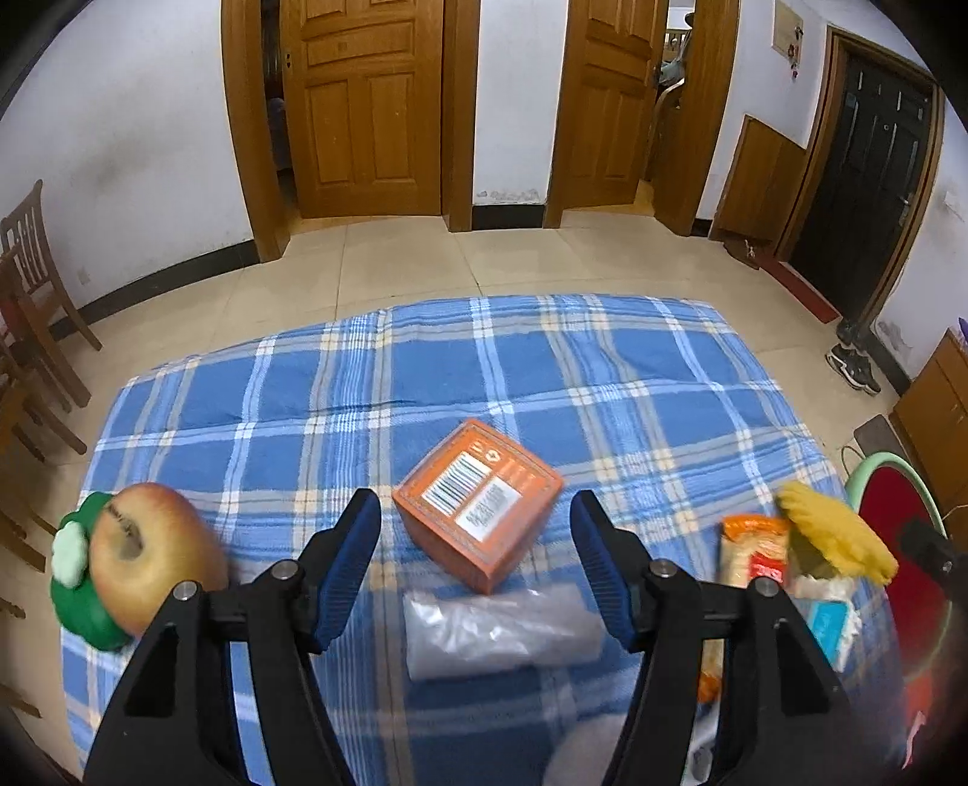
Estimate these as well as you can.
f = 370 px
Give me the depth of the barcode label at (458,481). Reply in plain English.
Approximately 12.1 centimeters.
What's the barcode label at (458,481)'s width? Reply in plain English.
Just about 1.3 centimeters.
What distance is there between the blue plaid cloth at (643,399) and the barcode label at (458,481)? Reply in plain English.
Roughly 14.0 centimeters in a straight line.
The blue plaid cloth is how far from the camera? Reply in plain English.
Approximately 20.9 centimeters.
